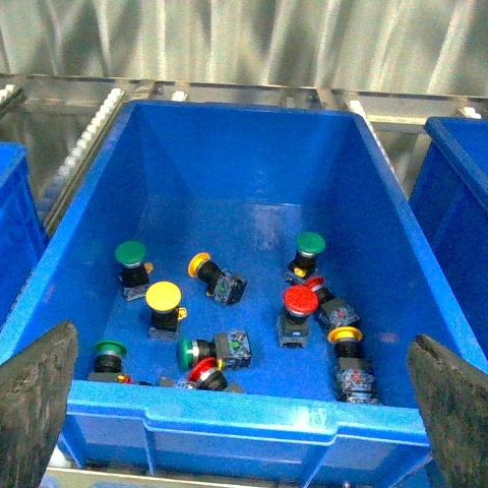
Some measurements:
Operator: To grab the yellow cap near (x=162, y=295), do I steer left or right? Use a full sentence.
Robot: To center on the yellow cap near (x=162, y=295), the arm must translate left.
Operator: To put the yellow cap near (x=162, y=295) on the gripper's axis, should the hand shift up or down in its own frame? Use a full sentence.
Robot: To aim directly at the yellow cap near (x=162, y=295), the end effector must shift, in its own frame, down.
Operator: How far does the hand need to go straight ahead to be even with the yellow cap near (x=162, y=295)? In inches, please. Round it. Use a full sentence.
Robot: Measured along the approach axis, the fingertips are short of the yellow cap near (x=162, y=295) by 11 inches.
